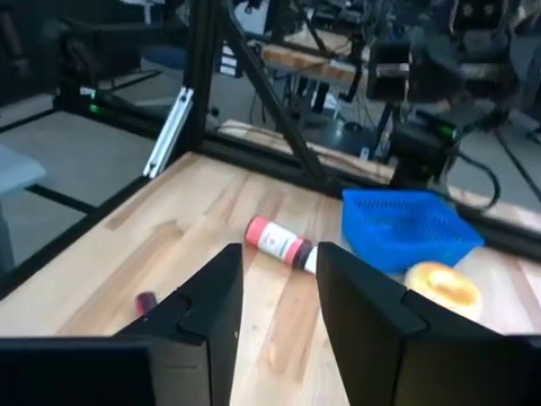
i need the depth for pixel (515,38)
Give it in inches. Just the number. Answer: 13.1
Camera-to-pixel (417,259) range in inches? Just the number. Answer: 17.8
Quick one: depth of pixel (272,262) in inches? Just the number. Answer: 17.2
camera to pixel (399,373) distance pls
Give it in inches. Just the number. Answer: 2.5
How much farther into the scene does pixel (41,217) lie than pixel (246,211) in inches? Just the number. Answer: 43.2
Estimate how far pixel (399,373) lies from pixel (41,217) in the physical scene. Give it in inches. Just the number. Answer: 74.0
